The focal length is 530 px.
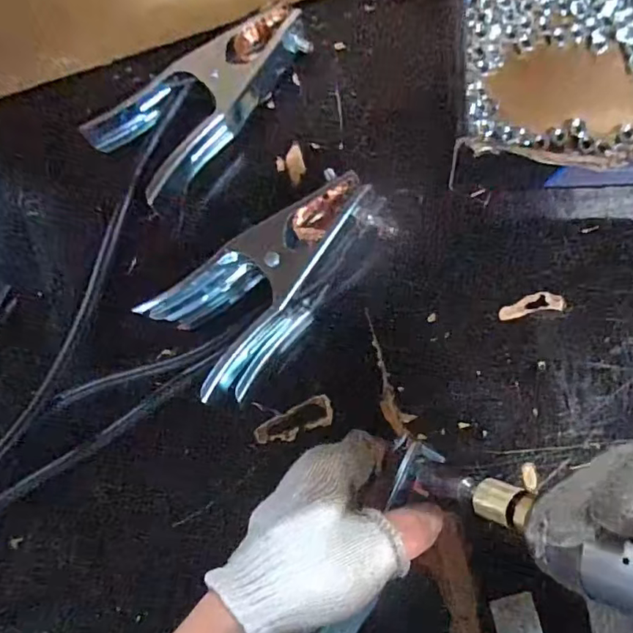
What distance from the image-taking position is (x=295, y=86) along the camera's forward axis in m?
0.424

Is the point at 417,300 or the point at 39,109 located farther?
the point at 39,109

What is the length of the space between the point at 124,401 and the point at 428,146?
0.915ft

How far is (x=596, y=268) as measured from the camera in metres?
0.370

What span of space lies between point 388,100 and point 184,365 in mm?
238

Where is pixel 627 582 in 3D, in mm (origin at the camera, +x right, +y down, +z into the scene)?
(102, 86, 153)

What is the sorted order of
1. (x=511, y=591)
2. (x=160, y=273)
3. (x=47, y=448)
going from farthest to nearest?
(x=160, y=273) → (x=47, y=448) → (x=511, y=591)

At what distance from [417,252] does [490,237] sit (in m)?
0.052

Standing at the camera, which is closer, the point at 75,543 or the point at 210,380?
the point at 210,380

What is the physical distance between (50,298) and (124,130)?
0.132m

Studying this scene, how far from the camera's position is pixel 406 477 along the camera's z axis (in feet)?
0.915

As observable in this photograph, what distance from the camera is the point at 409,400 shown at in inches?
14.47

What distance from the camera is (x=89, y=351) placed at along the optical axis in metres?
0.394

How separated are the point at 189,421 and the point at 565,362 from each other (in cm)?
26.9

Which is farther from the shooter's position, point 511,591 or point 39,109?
point 39,109

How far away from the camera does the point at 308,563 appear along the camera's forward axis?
238mm

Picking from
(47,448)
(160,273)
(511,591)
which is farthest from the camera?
(160,273)

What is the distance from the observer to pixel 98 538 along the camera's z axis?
38.4cm

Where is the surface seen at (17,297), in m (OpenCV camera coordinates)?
(-0.215, -0.009, 0.416)

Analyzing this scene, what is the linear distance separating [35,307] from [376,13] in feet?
1.071

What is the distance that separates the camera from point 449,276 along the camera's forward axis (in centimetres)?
38.0

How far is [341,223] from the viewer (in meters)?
0.344

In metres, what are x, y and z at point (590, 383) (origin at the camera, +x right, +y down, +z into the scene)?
(0.192, 0.047, 0.353)
